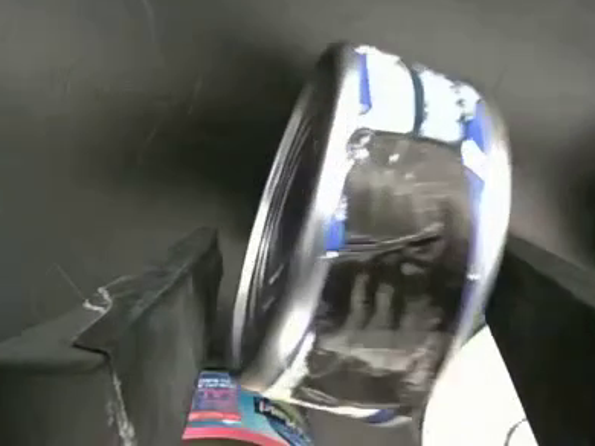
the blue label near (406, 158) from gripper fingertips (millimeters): 31
